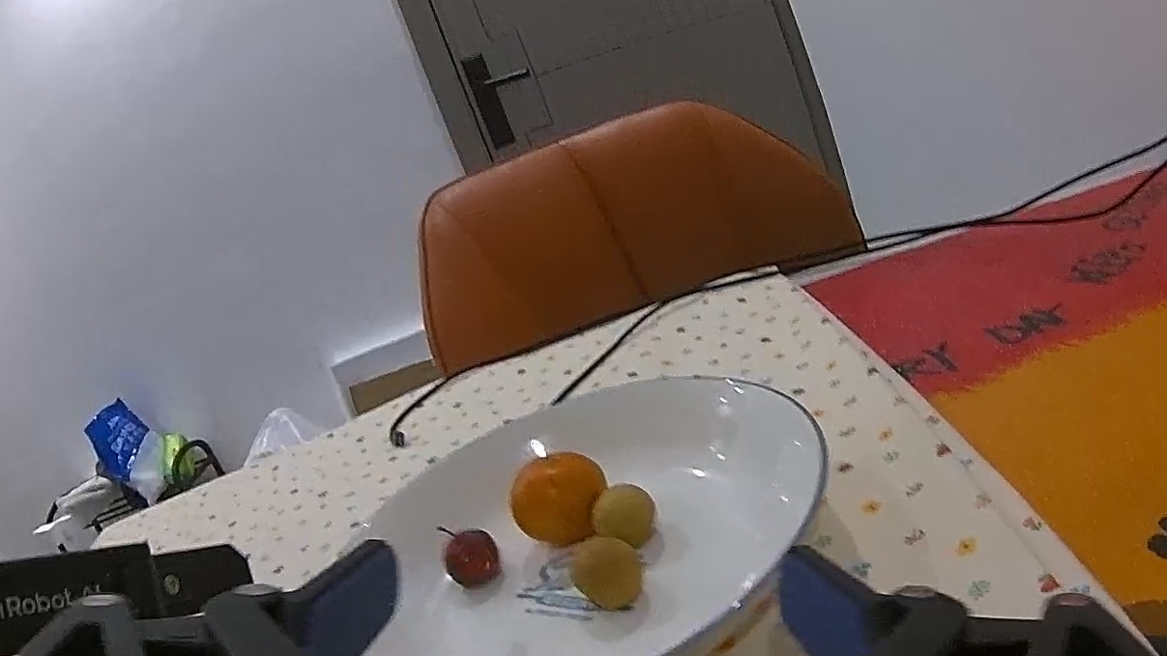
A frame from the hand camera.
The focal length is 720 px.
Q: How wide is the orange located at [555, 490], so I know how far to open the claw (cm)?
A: 3.6 centimetres.
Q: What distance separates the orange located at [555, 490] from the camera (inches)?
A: 11.8 inches.
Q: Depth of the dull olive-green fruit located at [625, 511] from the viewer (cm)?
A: 28.5 centimetres.
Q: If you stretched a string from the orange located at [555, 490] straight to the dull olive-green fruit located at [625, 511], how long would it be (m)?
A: 0.033 metres.
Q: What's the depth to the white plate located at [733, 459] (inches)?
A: 11.8 inches.
